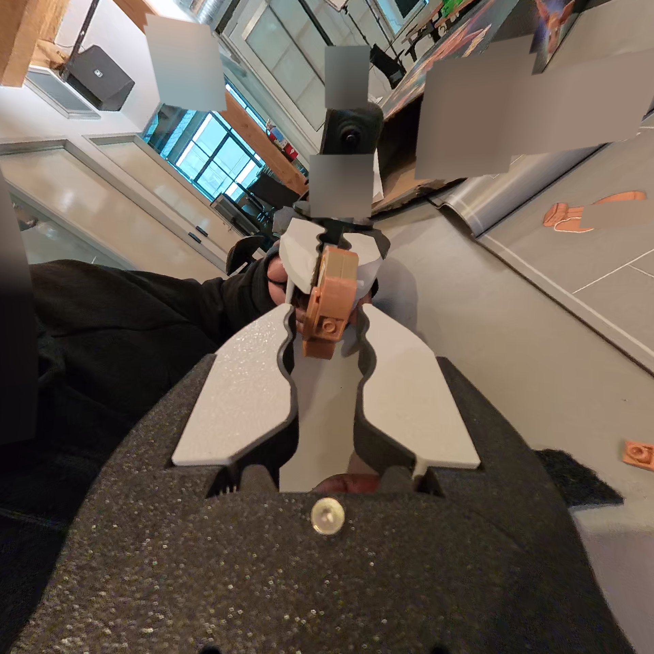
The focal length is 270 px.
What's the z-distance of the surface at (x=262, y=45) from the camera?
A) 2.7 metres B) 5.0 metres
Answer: B)
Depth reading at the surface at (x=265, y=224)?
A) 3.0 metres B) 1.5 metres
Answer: A)
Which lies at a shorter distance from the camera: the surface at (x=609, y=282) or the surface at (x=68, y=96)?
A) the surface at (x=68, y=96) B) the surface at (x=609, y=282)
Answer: B)
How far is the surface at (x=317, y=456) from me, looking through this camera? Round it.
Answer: 0.2 metres.
